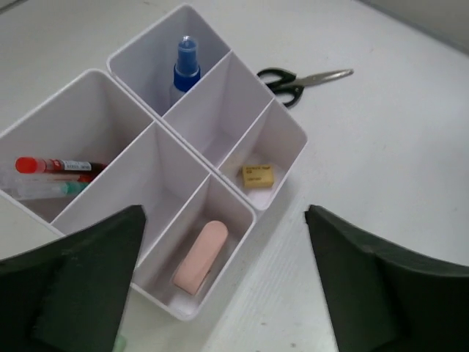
> The beige eraser at (193, 270) — how far ahead of the fingertips along the approach axis in inches?
0.3 inches
> How far should you strafe to line up with the beige eraser at (193, 270) in inches?
left by 1.2 inches
